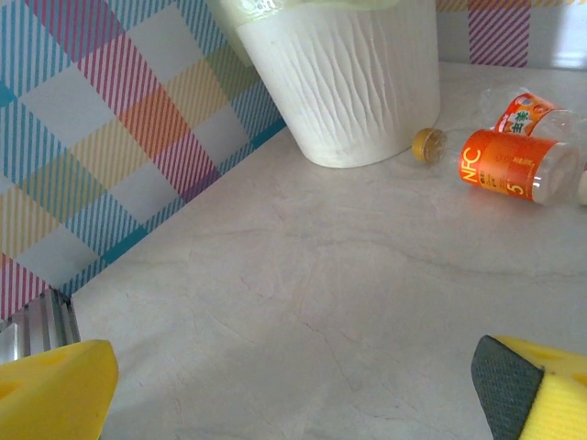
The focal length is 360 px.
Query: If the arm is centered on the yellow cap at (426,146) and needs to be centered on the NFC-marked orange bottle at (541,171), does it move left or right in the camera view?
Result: Right
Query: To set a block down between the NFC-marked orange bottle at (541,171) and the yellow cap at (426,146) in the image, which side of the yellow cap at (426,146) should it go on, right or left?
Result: Right
